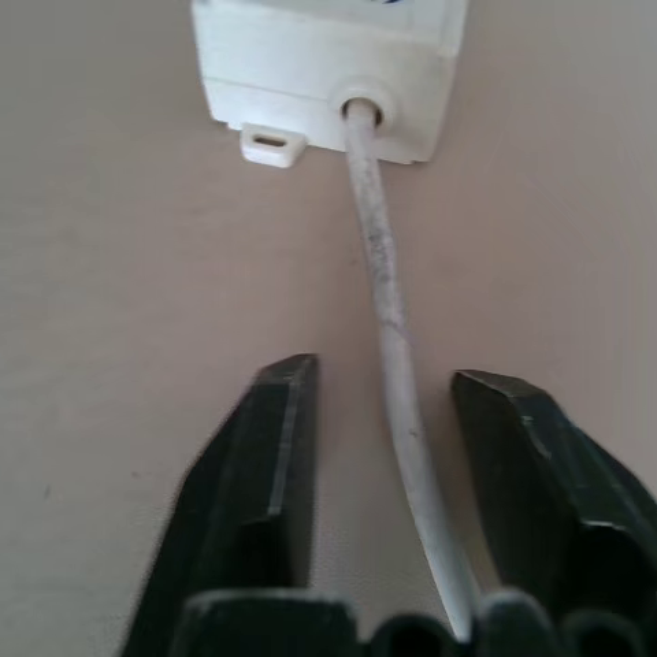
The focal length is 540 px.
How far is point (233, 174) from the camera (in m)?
0.136
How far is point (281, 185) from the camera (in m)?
0.134
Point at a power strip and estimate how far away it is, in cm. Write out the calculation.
Position in the image: (284, 62)
Endpoints: (203, 83), (452, 83)
Apparent size = 452 − 203 = 249 px
Actual size ≈ 5.4 cm
Depth = focal length × actual size ÷ apparent size = 540 × 5.4 ÷ 249 = 11.7 cm
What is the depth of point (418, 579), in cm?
8.6
